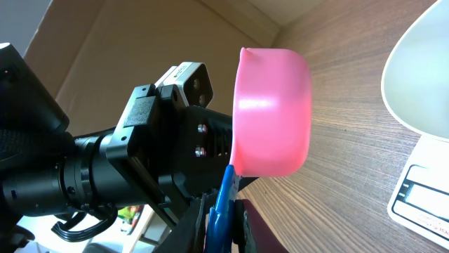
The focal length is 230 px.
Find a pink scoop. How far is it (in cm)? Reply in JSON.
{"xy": [271, 112], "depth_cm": 10.5}
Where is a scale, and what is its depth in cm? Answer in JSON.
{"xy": [415, 76], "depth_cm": 22.1}
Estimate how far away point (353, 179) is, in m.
0.312
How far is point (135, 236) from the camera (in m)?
1.989
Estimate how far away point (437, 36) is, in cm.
21.5
